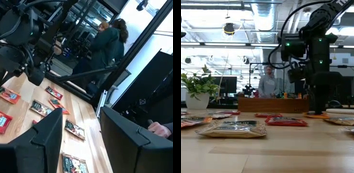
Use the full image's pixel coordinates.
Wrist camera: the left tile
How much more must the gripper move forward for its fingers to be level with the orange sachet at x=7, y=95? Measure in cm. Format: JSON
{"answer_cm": 30.9}
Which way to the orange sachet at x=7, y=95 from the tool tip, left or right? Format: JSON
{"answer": "left"}
